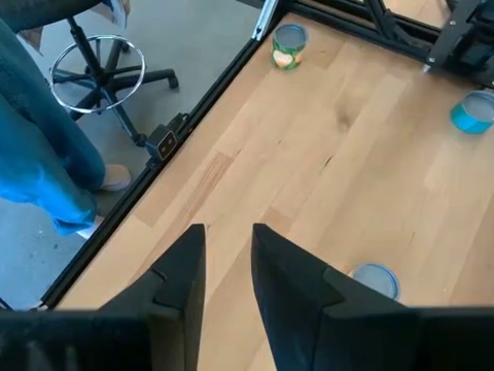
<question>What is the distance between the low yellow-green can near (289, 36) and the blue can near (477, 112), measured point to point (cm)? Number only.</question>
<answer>34.4</answer>
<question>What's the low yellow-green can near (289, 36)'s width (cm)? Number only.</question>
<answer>5.7</answer>
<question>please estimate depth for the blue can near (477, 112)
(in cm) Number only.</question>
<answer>54.8</answer>
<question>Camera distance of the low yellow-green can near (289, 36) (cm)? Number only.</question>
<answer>62.2</answer>
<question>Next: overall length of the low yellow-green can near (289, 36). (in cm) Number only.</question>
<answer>8.2</answer>
